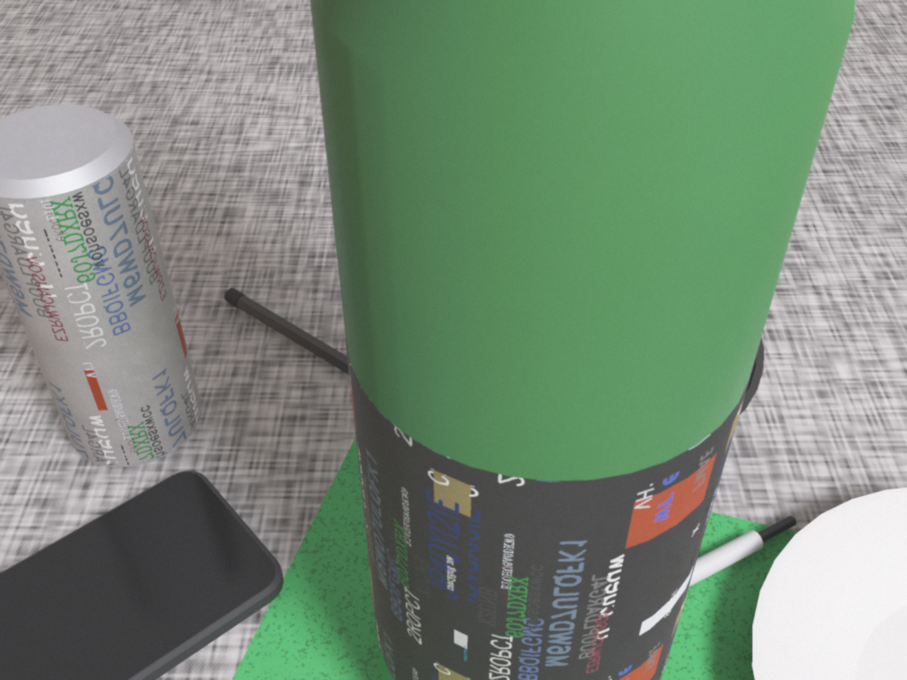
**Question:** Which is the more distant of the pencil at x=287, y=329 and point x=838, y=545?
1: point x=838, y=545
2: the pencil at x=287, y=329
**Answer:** 2

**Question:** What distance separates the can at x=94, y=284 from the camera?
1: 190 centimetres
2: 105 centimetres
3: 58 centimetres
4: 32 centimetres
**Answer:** 4

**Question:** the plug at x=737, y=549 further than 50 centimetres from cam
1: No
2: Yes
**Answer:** 1

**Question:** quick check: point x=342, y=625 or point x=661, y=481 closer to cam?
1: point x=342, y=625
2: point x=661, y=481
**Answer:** 2

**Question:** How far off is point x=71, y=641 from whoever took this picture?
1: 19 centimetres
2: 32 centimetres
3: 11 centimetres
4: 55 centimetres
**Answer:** 2

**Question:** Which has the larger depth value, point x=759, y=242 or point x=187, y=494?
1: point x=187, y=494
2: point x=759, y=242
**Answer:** 1

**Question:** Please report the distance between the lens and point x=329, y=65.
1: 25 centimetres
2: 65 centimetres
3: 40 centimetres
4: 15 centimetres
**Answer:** 4

